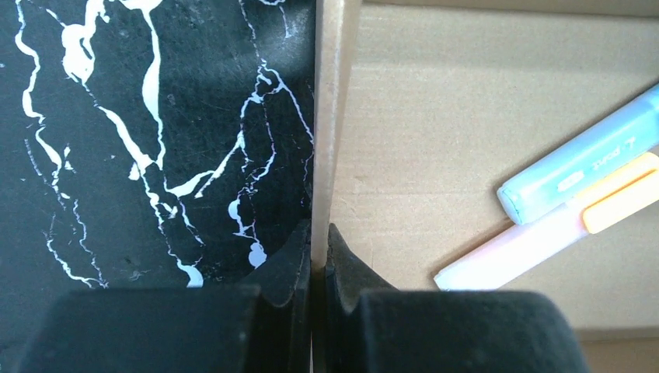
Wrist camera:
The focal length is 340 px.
Would a move to the left bring the gripper in line with the brown corrugated cardboard box at [481, 83]?
no
So how far away from us is the pink highlighter at [623, 193] in this picture? In cm, please. No need to be exact.
around 15cm
Is the blue highlighter at [623, 136] inside 20cm of the manipulator's finger tips?
yes
Give me the side offset to the pink highlighter at [623, 193], measured from the fingertips. In cm, please. No need to be exact.
14cm to the right
